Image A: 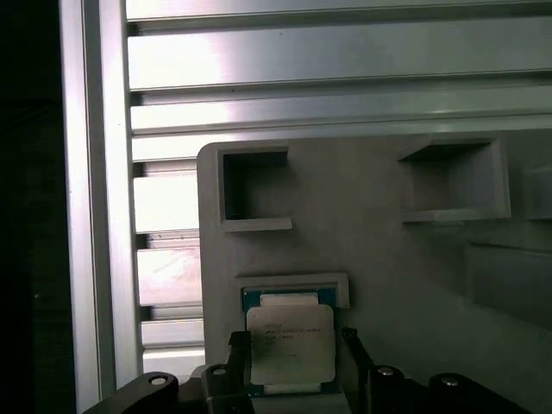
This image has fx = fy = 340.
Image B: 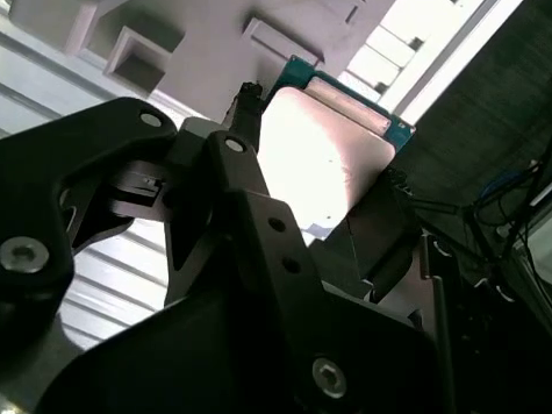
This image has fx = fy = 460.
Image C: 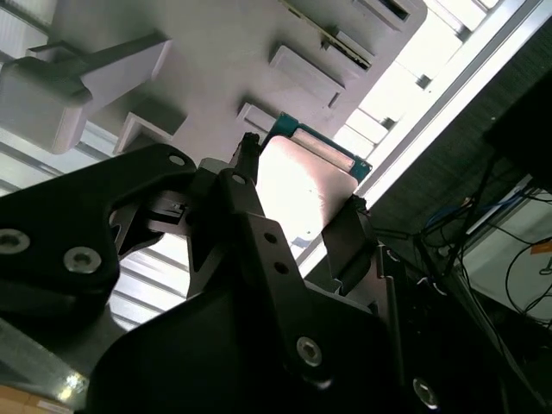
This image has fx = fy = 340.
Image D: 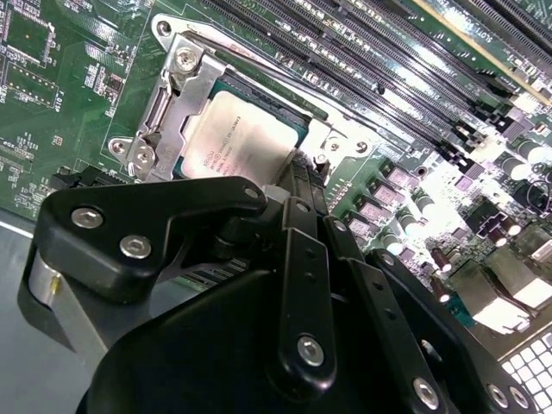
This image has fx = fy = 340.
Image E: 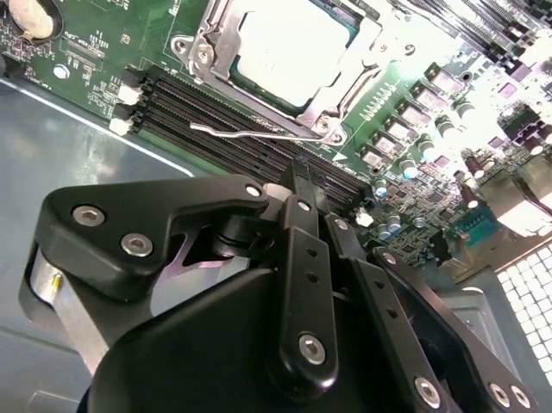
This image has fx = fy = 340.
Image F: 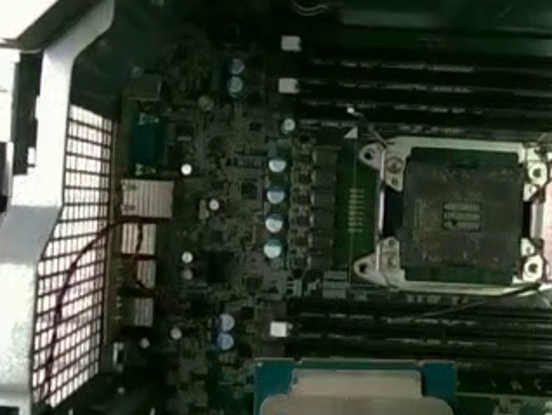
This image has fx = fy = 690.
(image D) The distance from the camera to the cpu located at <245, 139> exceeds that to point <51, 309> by 6.7 cm.
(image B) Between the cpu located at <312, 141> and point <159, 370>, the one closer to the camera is point <159, 370>.
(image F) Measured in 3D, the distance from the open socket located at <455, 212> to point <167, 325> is 15.1 cm.
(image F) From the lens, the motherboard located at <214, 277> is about 33.9 cm away.
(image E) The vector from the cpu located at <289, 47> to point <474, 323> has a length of 17.3 cm.
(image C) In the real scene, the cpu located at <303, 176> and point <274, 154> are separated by 1.6 cm, point to point.
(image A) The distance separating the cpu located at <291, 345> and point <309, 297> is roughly 2.4 cm.
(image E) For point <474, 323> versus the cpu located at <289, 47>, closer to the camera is the cpu located at <289, 47>.
